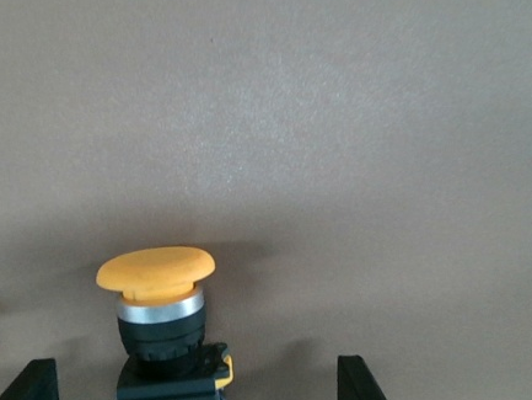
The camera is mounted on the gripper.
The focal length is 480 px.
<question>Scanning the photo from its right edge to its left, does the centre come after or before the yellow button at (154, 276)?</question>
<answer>before</answer>
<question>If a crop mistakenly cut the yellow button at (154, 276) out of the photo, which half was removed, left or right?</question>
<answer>left</answer>
